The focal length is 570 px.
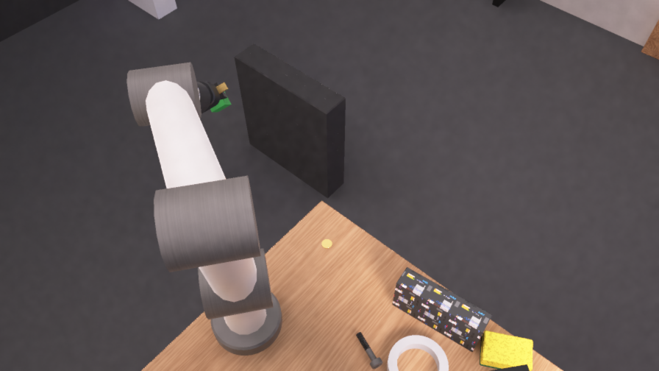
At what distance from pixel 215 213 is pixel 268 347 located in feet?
1.610

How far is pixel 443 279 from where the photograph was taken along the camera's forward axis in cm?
217.1

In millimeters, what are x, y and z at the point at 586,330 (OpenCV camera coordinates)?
(927, 521, 2046)

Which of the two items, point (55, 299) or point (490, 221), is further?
point (490, 221)

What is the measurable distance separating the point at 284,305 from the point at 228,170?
4.794 ft

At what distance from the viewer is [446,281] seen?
2.166m

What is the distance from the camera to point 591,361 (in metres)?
1.977

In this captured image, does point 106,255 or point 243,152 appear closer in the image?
point 106,255

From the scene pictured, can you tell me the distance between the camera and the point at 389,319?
109.3 centimetres

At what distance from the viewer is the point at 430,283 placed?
1.035m

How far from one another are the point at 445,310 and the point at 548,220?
1.498m

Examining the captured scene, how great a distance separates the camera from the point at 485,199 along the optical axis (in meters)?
2.393

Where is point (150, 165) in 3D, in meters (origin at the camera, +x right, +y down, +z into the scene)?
(-0.794, -0.090, 2.516)

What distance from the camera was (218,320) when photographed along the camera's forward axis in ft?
3.468

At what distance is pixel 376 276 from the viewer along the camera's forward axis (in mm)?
1149

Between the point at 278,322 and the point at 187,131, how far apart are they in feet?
1.388

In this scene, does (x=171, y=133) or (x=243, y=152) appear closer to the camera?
(x=171, y=133)

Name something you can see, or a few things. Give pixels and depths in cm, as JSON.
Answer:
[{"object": "sponge", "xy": [504, 350], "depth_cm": 102.3}, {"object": "bolt", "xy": [369, 352], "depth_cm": 103.8}, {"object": "box", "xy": [440, 309], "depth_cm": 100.9}]
